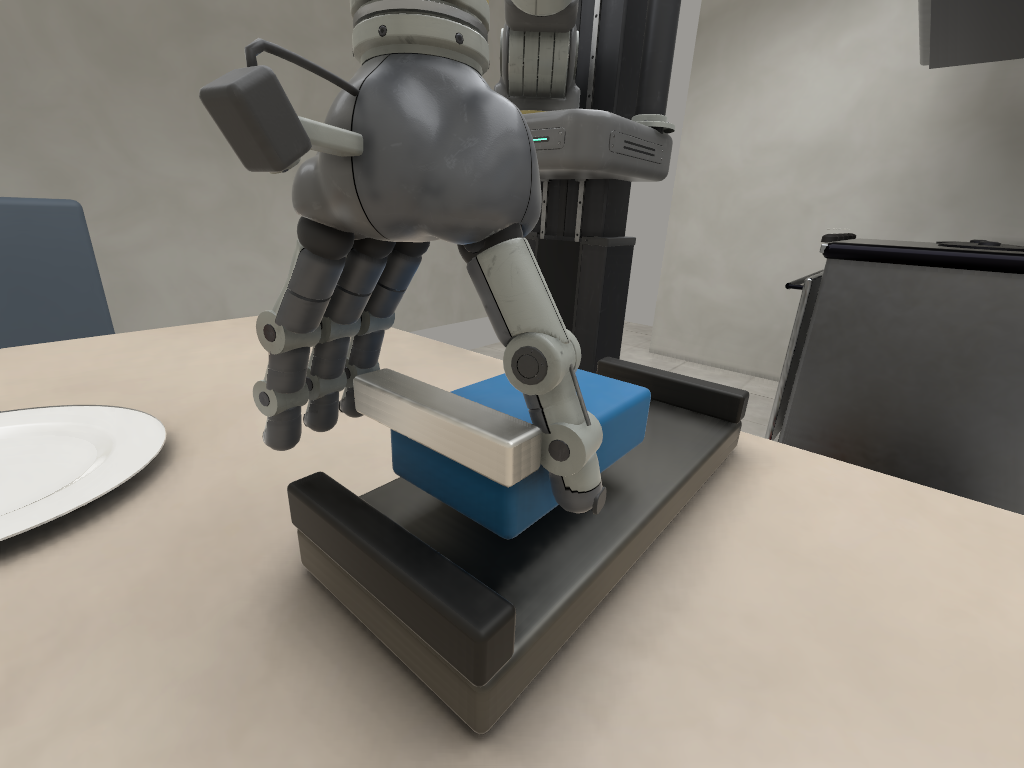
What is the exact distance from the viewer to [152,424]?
44.7 centimetres

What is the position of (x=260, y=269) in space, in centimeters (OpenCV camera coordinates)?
(-152.1, -69.3, 282.0)

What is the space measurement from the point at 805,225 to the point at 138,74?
3553mm

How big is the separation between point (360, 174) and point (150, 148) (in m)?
2.925

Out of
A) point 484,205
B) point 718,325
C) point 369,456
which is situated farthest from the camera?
point 718,325

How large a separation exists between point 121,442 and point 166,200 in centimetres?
263.1

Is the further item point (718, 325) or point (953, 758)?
point (718, 325)

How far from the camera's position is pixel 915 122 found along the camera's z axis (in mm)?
2334

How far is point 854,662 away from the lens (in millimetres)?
251

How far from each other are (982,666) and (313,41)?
3572 millimetres

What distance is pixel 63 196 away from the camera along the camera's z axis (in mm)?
2105

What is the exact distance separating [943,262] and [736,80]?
1.959 metres

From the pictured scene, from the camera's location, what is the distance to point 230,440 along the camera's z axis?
453 millimetres

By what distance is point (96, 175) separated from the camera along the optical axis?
7.118 ft

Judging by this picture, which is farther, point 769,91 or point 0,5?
point 769,91

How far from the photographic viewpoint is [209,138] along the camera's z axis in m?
2.463

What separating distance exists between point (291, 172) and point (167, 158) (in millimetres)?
632

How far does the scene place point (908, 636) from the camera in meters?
0.269

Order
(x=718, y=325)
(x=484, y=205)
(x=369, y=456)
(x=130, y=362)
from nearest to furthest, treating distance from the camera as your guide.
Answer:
(x=484, y=205) < (x=369, y=456) < (x=130, y=362) < (x=718, y=325)

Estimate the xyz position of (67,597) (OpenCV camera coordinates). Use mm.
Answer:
(-257, 123, 269)

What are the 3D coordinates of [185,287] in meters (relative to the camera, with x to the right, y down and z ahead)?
(-1.785, -0.528, 2.550)

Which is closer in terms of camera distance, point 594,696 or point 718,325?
point 594,696

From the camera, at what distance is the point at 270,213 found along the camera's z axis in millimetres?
2783
